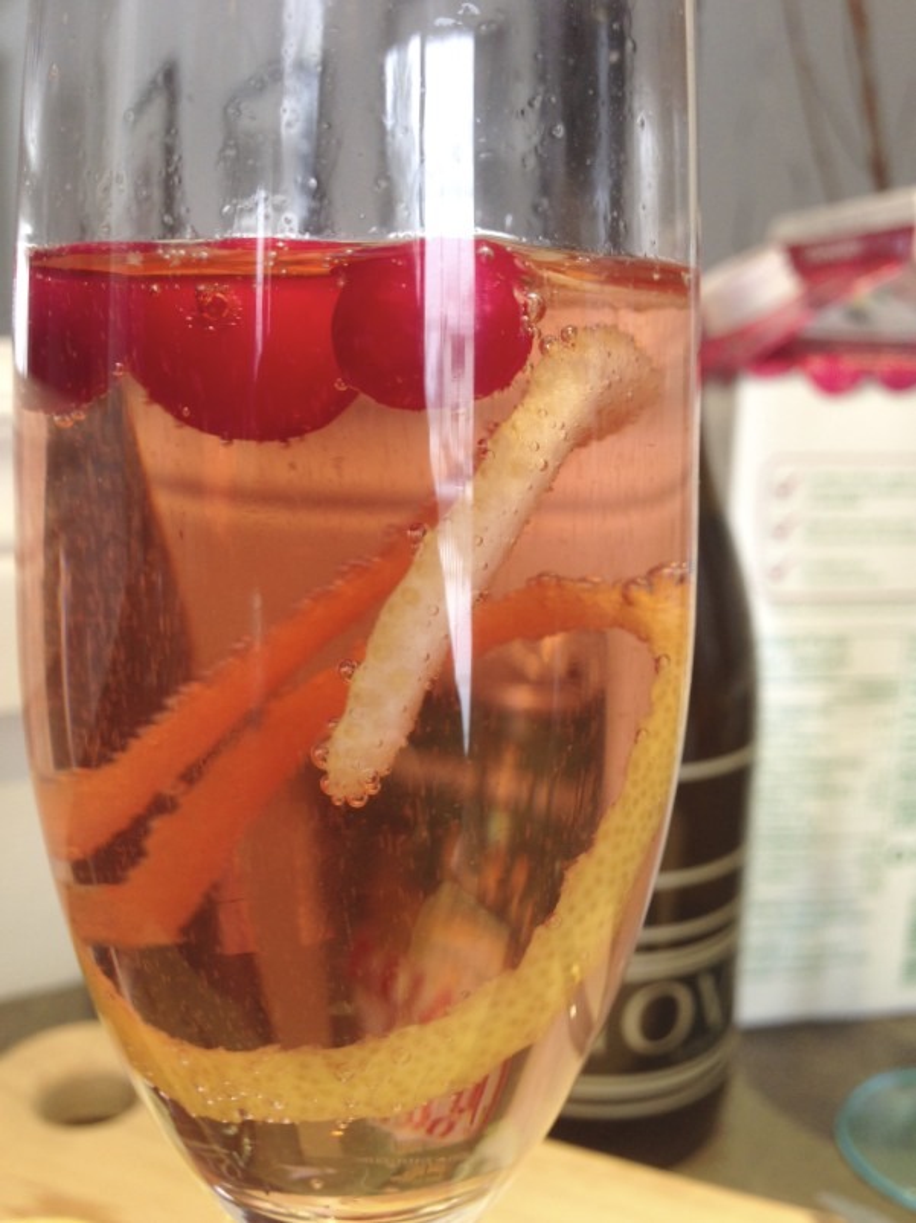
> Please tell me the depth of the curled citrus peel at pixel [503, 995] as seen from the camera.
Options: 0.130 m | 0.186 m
0.186 m
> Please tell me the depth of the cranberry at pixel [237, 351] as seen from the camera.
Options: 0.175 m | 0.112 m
0.175 m
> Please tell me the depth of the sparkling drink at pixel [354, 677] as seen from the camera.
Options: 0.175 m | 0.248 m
0.175 m
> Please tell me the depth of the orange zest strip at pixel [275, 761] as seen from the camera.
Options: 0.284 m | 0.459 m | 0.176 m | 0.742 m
0.176 m
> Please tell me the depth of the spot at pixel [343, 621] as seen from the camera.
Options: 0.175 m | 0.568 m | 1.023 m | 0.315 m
0.175 m
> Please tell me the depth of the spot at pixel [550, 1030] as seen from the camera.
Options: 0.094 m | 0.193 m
0.193 m
